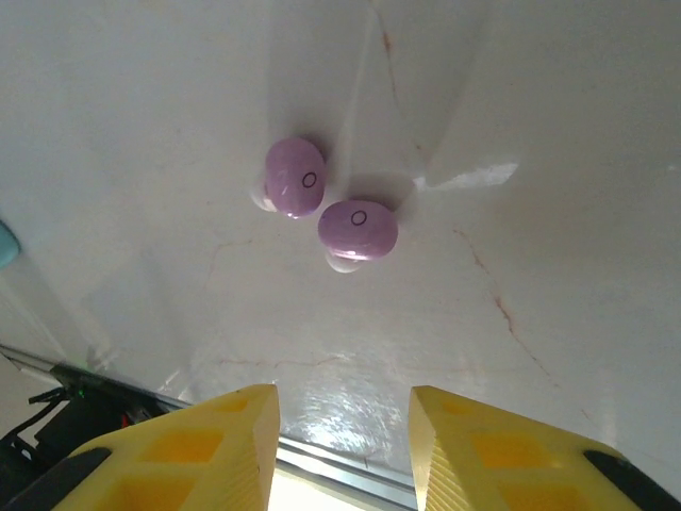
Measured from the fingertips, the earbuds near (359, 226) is 4 cm away.
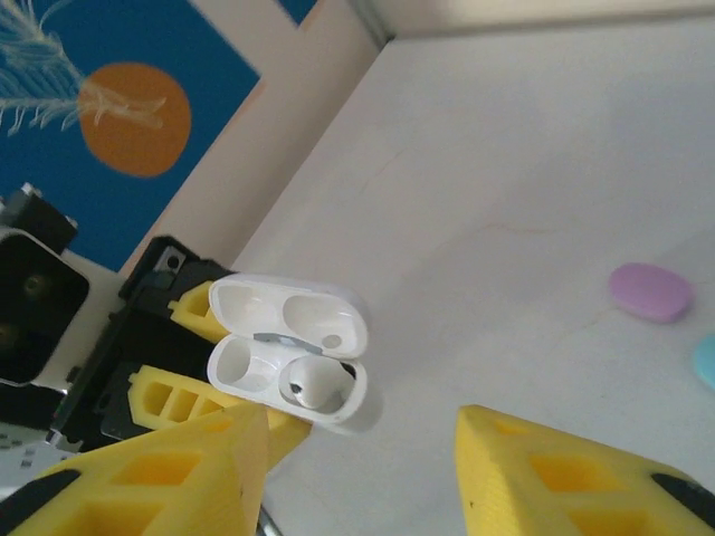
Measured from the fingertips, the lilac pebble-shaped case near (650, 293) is 35 cm away.
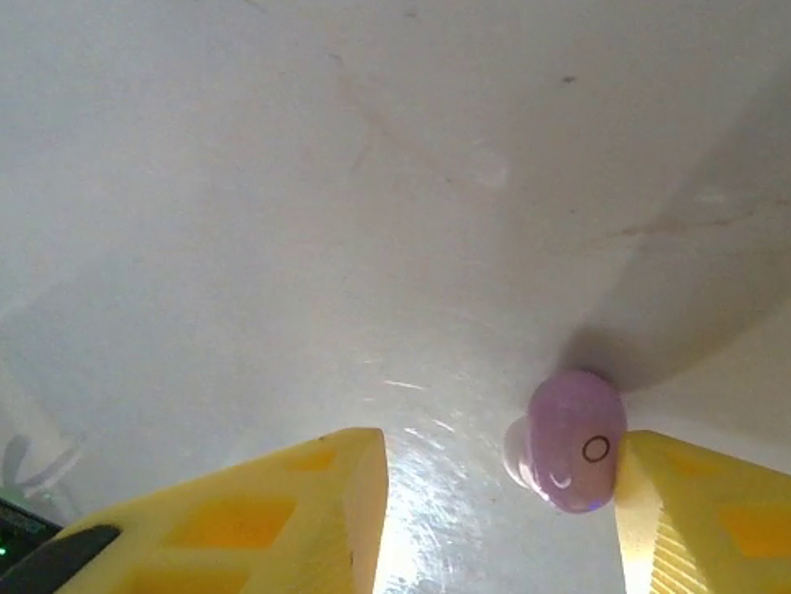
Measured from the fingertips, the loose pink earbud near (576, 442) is 1 cm away.
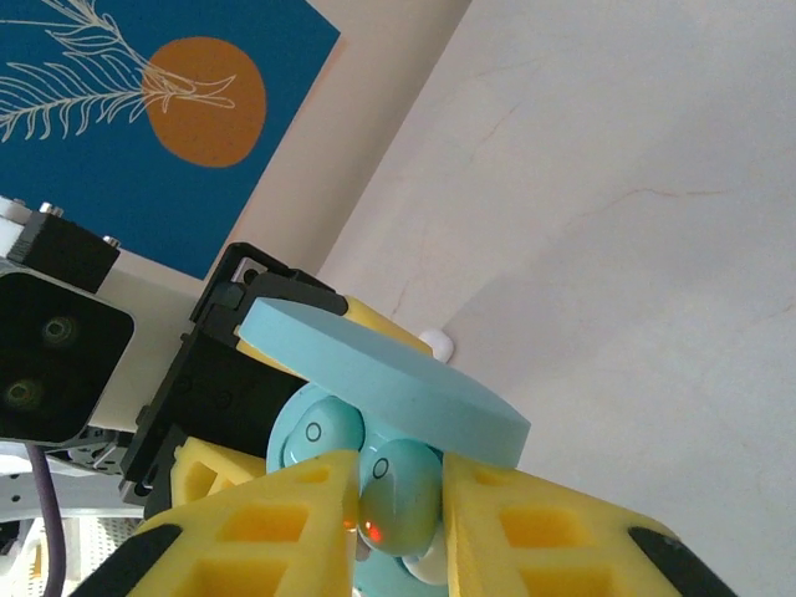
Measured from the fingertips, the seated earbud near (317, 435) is 2 cm away.
